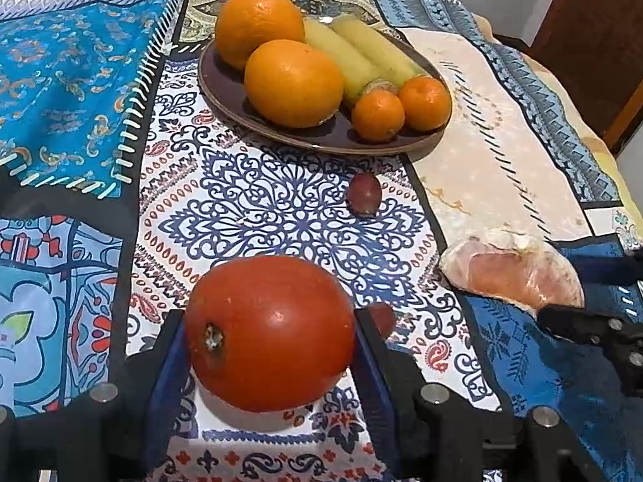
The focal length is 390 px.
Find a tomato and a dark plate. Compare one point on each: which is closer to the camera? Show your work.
Tomato: at (268, 324), depth ~ 9.5 cm
Dark plate: at (223, 87), depth ~ 26.4 cm
Compare the depths: 9.5 < 26.4
Closer to the camera: tomato
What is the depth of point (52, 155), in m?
0.217
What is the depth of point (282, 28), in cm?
24.3
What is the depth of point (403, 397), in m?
0.078
